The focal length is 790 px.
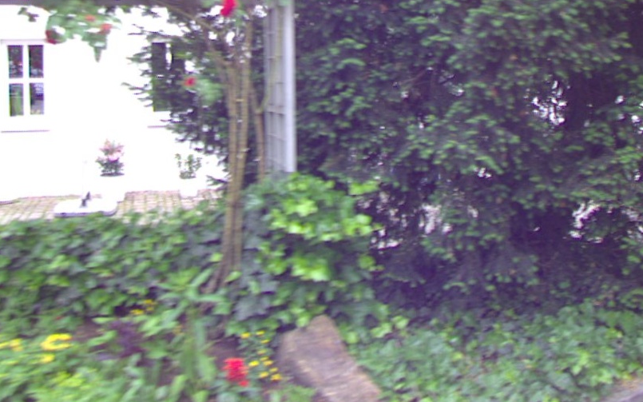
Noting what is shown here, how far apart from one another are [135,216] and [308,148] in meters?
6.91

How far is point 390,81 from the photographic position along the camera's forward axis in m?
4.03

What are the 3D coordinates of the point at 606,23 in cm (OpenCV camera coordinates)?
(124, -74, 346)

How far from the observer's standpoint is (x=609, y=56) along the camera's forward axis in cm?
382

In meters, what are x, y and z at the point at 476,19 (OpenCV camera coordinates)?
(0.63, -0.71, 3.17)

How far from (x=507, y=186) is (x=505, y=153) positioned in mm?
801

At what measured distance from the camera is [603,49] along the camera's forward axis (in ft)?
11.0

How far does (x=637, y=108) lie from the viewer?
4.30 metres

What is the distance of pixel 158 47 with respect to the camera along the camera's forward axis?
5.22 meters

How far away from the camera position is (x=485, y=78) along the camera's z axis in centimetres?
339

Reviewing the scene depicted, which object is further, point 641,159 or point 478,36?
point 641,159

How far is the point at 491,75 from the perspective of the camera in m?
3.41

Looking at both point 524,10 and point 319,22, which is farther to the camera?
point 319,22

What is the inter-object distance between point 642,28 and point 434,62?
3.46 feet

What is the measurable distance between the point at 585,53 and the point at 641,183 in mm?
797

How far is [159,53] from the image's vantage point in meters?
5.34

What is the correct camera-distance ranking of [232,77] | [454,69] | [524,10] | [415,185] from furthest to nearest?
[415,185] > [232,77] > [454,69] > [524,10]

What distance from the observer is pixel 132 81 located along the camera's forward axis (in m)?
5.40

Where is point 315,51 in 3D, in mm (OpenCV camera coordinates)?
(-30, -730, 3979)

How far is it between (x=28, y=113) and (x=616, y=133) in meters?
10.1

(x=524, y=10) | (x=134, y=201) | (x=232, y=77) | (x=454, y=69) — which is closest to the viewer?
(x=524, y=10)

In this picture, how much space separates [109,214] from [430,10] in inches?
305
